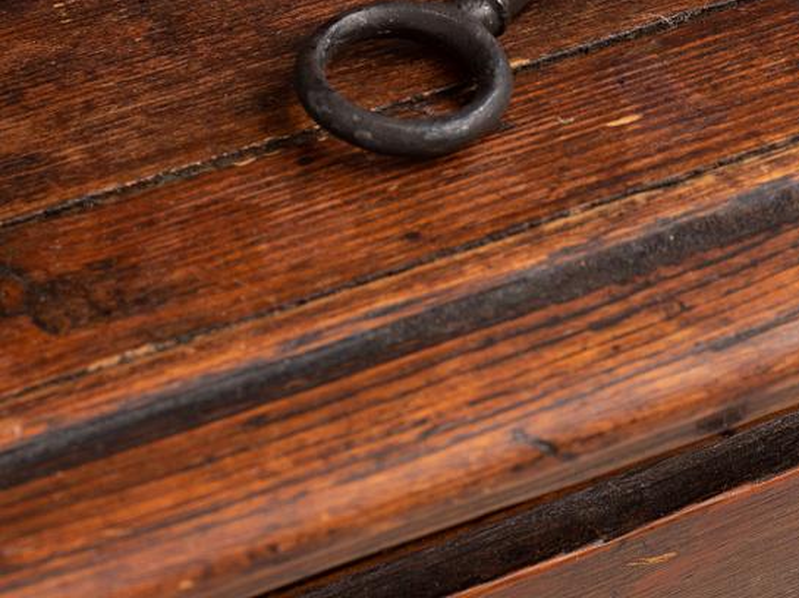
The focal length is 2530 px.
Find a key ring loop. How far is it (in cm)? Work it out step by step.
Pixel: (418, 30)
Edge pixels: (296, 74), (510, 81)
Size in pixels = sqrt((510 - 296)^2 + (81 - 74)^2) = 214 px
Physical size ≈ 3.4 cm
Distance = focal length * physical size / size in pixels = 2530 * 3.4 / 214 = 40.2 cm
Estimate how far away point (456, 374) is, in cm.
38.2
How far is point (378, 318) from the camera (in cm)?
38.6
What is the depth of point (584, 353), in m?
0.39
